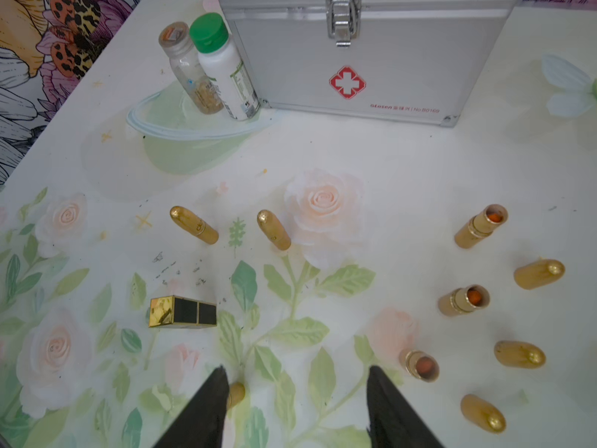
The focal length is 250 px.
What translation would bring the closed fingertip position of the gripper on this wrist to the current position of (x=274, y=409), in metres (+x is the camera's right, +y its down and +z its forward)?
(-0.023, 0.112, 0.141)

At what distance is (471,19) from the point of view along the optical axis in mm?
205

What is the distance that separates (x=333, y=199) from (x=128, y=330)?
28.3 centimetres

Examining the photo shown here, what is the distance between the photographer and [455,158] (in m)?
0.287

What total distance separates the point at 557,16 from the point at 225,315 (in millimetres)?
526

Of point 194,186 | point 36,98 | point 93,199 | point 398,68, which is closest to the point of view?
point 398,68

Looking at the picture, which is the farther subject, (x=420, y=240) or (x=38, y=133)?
(x=38, y=133)

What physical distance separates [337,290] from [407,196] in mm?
125

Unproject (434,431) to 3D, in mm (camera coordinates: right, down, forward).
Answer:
(115, 164, 206)

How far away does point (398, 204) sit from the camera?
0.281 metres

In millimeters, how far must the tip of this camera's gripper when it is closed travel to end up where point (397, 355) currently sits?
176

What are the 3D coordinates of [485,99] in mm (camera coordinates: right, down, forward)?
(222, -137, 304)

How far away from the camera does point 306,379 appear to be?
0.238 meters

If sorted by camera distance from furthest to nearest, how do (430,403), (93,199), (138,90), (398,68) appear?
(138,90)
(93,199)
(398,68)
(430,403)

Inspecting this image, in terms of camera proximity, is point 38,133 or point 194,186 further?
point 38,133

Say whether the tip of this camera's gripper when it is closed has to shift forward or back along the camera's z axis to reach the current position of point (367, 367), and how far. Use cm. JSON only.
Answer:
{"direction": "forward", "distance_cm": 13.9}

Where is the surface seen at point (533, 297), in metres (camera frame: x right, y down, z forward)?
(0.214, 0.063, 0.226)

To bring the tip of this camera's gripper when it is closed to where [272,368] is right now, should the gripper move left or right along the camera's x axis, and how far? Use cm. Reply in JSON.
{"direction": "left", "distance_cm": 2.6}

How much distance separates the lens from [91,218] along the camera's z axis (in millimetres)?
363

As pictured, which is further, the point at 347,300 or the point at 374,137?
the point at 374,137

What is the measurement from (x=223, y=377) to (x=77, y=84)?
2.309 feet

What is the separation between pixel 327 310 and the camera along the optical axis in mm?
256

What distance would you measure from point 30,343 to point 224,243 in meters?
0.279

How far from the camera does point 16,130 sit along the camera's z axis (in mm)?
471

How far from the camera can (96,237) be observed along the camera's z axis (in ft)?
1.149

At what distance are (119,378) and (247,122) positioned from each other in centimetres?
33.7

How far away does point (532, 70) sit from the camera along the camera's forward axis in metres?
0.306
